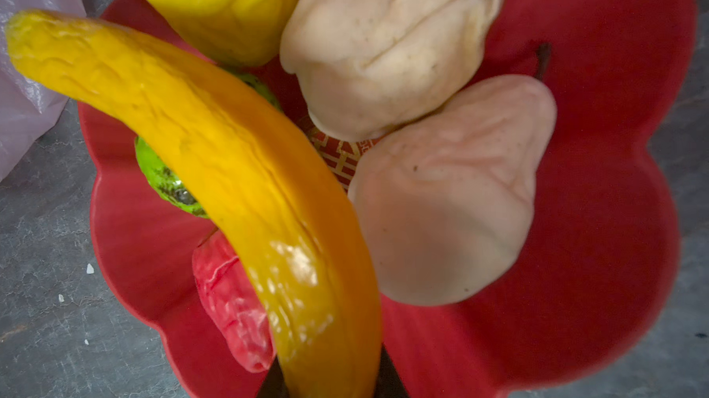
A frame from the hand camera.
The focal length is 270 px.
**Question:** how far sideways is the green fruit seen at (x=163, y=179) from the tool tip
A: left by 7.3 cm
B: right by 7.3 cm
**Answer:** A

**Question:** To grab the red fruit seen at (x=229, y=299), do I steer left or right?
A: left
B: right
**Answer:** A

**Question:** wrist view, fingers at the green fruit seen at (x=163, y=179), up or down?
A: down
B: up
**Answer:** B

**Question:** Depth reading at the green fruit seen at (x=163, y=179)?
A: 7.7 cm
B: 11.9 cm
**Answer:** B

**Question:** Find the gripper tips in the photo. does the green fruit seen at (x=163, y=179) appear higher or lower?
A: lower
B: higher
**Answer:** B

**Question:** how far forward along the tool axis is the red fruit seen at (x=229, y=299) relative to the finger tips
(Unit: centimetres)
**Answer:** 2.1 cm

